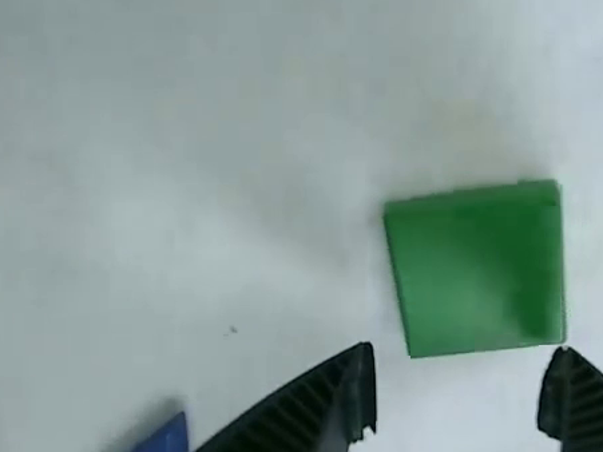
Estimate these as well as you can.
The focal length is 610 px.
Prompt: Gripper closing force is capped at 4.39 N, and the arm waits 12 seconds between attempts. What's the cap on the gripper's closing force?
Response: 4.39 N

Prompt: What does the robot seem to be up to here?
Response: It seems to be moving in to pick up a block, or to have just let go of one.

Prompt: Planning a pinch grasp on the green square near (x=476, y=268): how wide is it? Roughly is fine.
Response: The real-world width of the green square near (x=476, y=268) is close to 4 cm.

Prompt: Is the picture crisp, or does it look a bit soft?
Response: It looks a bit soft and blurry, with fairly even, cool lighting.

Prompt: Depth of the green square near (x=476, y=268) from the viewer? Roughly is fine.
Response: The distance from the camera to the green square near (x=476, y=268) is 14 cm.

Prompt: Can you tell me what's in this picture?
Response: A green square block lies on a pale surface near two black ridged gripper fingers, with part of a blue object at the bottom edge.

